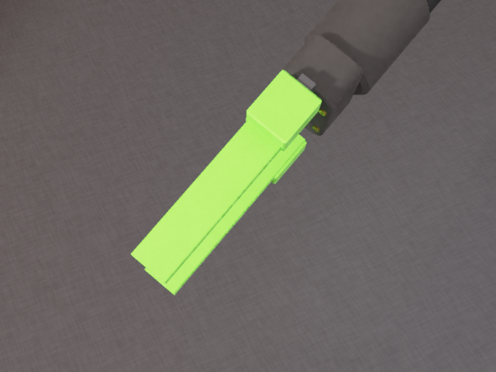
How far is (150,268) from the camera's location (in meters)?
0.427

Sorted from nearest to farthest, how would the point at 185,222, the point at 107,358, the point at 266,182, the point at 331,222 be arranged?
the point at 185,222 → the point at 266,182 → the point at 107,358 → the point at 331,222

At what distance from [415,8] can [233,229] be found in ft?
1.337

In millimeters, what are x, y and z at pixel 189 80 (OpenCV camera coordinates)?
(-69, -124, 981)

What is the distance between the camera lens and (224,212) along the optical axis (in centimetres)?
43.4

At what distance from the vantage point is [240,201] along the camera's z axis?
0.509 meters

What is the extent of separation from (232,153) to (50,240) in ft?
1.427

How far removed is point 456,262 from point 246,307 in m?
0.217

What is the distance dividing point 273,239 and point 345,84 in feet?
1.309

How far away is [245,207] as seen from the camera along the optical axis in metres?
0.508

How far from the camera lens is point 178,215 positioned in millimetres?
433

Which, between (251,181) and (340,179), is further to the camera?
(340,179)

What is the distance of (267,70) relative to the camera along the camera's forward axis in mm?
997

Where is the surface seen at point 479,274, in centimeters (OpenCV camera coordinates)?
(22.8, 8.7, 82.5)

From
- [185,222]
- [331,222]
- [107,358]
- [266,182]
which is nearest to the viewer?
[185,222]

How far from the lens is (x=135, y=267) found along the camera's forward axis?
0.811 meters

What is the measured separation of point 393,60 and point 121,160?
465 mm

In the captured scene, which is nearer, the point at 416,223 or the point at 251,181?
the point at 251,181

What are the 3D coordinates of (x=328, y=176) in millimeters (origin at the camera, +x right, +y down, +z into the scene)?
(87, -10, 897)

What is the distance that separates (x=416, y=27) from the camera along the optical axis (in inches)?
19.27

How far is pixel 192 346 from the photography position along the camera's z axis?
2.493 ft

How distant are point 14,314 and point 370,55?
0.455m

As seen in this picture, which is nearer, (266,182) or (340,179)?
(266,182)
